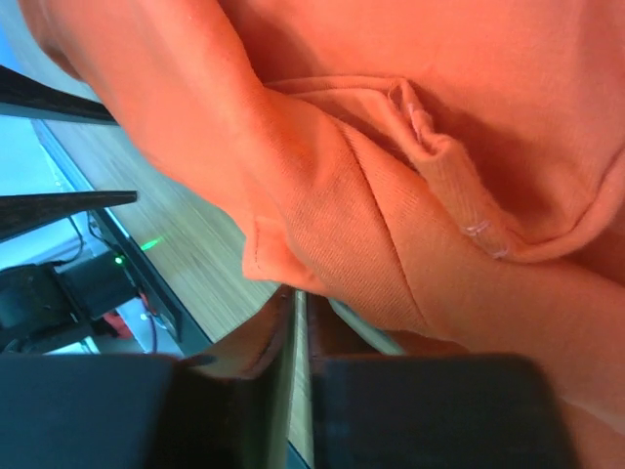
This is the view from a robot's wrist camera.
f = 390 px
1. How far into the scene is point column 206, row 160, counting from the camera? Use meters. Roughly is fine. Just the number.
0.13
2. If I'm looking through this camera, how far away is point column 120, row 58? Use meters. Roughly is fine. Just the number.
0.13
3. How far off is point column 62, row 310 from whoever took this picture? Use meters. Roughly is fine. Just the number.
0.37
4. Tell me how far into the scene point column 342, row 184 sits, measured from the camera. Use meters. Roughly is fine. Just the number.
0.08
